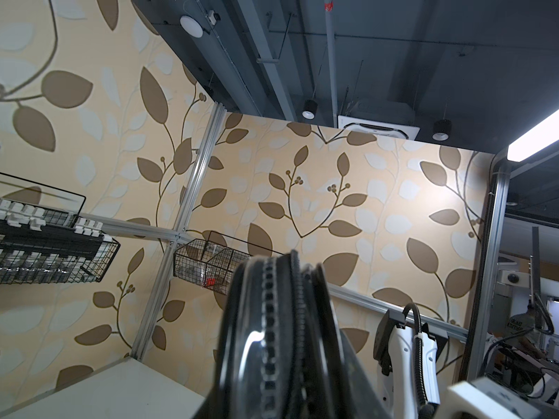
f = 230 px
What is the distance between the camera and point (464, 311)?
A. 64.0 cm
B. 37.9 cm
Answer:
A. 64.0 cm
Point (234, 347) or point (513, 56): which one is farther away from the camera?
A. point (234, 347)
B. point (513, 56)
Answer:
B. point (513, 56)
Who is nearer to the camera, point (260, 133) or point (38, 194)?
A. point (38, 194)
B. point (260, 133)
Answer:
A. point (38, 194)
